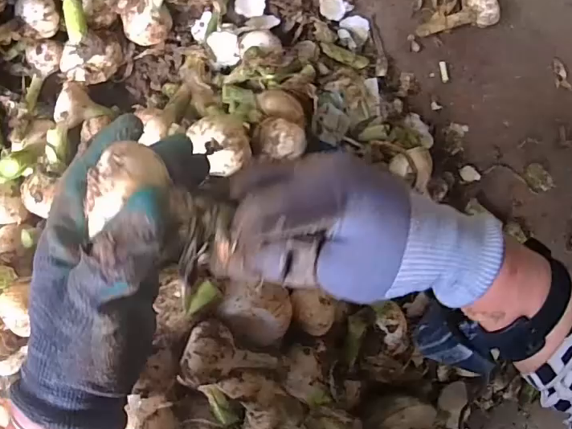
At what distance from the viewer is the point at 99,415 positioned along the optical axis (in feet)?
0.81

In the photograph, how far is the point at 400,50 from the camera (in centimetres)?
56.0

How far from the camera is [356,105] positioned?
52.6 centimetres

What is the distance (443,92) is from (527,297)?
36.2 centimetres

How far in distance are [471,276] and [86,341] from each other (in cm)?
19.9

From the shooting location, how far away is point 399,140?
1.708ft

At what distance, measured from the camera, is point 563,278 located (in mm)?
284

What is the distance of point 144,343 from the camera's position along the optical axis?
267 mm

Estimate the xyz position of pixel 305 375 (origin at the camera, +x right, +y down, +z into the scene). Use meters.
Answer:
(0.022, 0.131, 0.394)

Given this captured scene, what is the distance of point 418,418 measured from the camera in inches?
20.42

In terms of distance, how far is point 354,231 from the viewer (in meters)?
0.24

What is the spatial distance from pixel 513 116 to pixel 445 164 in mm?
127

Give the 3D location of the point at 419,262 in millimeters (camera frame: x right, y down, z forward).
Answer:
(69, 25, 246)

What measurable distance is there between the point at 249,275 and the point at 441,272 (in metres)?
0.10

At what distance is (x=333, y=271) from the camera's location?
0.25 metres

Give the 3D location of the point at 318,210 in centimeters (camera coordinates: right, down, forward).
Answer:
(1.6, -0.2, 24.6)
